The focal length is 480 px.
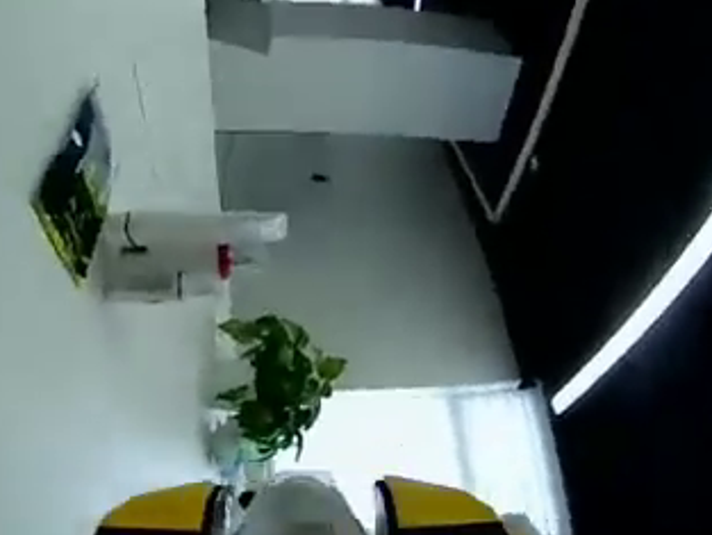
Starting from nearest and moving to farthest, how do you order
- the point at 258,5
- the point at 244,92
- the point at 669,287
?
the point at 669,287 < the point at 258,5 < the point at 244,92

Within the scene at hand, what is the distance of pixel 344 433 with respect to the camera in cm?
268.9

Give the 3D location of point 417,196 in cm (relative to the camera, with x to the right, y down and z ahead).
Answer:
(51.4, -58.2, 394.0)

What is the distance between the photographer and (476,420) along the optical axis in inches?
113.44

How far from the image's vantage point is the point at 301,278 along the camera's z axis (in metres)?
3.25

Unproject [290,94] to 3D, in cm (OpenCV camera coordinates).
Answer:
(-42.4, -115.8, 304.7)

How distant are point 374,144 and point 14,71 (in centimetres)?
412.8

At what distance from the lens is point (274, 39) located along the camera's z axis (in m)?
2.71

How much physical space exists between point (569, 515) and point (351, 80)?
3159 mm

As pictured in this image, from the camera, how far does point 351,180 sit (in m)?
3.89

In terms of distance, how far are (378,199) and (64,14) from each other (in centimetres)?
357.0

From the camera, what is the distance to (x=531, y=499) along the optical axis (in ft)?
8.48

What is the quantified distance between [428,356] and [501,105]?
186.2cm

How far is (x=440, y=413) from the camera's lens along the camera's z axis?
9.418 feet

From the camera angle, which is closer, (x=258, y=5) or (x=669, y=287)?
(x=669, y=287)

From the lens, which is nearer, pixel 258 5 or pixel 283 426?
pixel 283 426

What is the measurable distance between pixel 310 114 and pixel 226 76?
0.64 metres

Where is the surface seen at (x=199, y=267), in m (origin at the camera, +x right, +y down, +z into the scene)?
(-0.155, 0.000, 0.458)

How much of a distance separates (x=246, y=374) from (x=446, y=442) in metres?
1.90

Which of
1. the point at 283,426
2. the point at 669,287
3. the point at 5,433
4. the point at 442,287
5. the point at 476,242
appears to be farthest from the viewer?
the point at 476,242

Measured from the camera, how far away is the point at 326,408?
2769 millimetres

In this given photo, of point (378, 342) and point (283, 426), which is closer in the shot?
point (283, 426)

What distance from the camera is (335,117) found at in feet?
10.59
